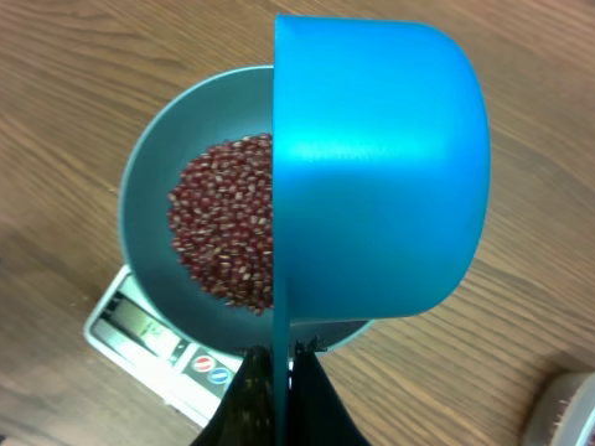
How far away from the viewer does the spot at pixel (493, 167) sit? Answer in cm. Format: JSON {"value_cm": 33.3}
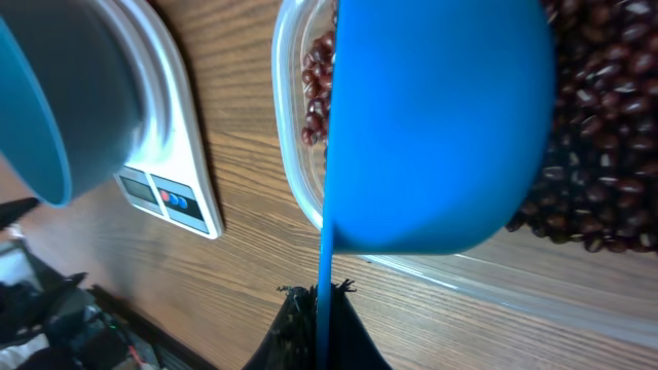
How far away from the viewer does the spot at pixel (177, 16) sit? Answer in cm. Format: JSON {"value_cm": 24.9}
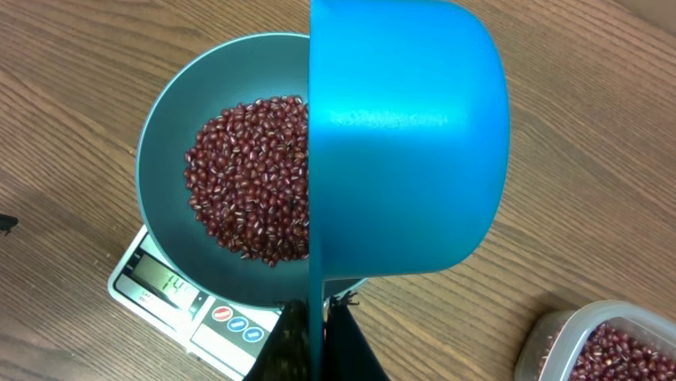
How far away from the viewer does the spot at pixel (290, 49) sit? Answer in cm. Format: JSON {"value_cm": 23.7}
